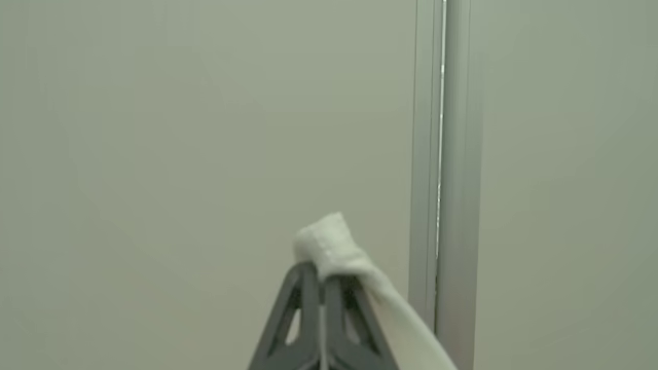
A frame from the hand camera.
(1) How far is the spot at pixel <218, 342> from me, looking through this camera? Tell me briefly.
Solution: The spot at pixel <218, 342> appears at a camera distance of 0.44 m.
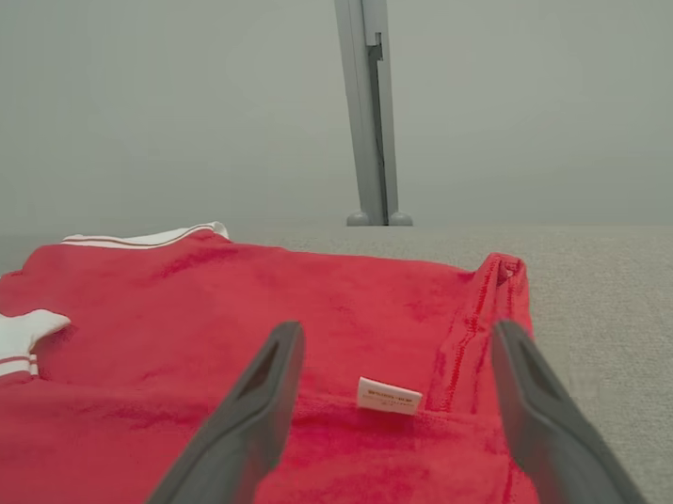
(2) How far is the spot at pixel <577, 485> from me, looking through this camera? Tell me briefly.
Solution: The spot at pixel <577, 485> appears at a camera distance of 0.06 m.
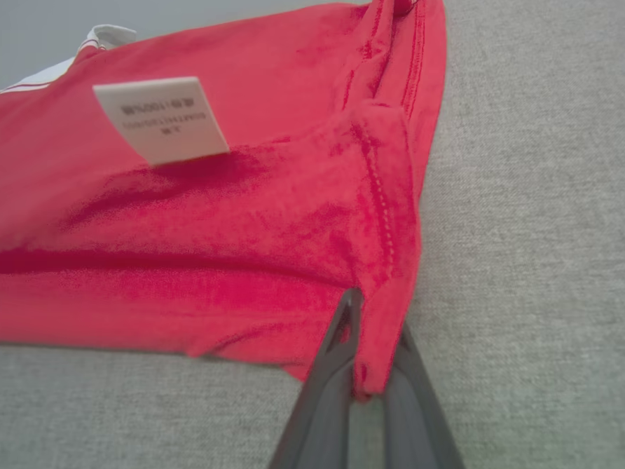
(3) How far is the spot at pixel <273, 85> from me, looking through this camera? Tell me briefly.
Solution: The spot at pixel <273, 85> appears at a camera distance of 0.19 m.
